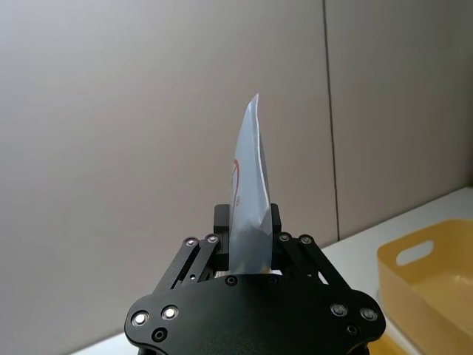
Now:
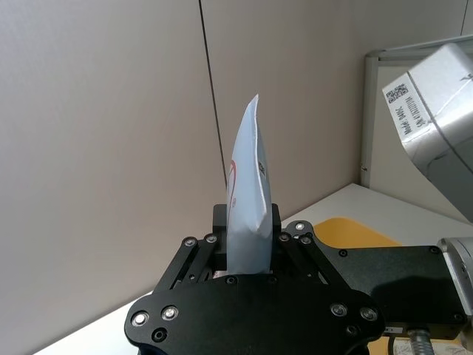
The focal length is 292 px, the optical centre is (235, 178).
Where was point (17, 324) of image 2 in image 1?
hidden
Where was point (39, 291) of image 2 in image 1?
hidden
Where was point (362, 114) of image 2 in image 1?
out of view
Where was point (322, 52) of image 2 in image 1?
[443, 45]
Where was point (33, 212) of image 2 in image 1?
[187, 197]
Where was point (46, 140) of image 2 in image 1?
[199, 139]
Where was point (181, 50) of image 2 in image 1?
[306, 58]
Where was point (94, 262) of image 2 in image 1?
hidden
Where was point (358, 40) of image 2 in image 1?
out of view
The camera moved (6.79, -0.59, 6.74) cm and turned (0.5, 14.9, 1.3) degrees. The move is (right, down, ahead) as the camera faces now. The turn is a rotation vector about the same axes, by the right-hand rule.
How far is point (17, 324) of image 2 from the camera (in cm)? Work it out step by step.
Match in image 1: hidden, so can't triangulate
Estimated depth ≈ 42.2 cm
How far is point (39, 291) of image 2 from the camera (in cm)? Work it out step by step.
Match in image 1: hidden, so can't triangulate
Estimated depth ≈ 42.9 cm
